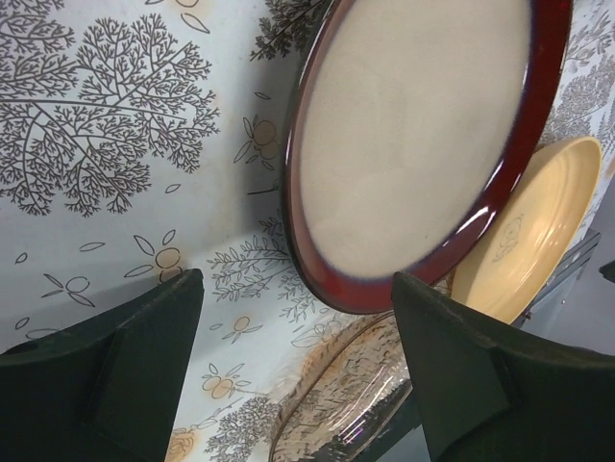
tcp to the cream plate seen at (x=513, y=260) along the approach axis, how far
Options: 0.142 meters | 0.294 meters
0.142 meters

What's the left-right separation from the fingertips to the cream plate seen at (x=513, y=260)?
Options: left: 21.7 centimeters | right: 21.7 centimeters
right: 21.7 centimeters

